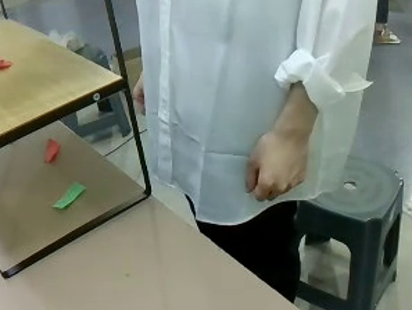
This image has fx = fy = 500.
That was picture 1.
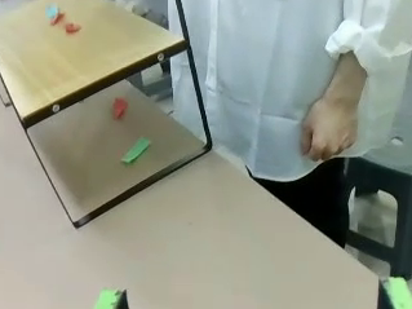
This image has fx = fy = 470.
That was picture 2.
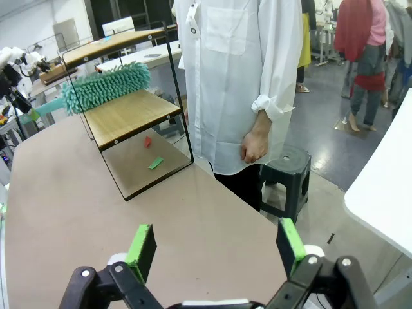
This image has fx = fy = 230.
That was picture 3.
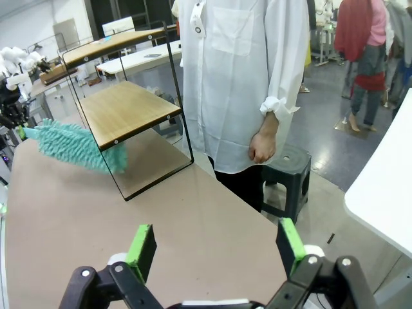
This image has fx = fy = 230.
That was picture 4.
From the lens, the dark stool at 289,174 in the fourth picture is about 115.0 centimetres away.
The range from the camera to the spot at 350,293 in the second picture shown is 41.5 centimetres.
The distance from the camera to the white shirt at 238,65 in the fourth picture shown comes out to 60.1 centimetres.
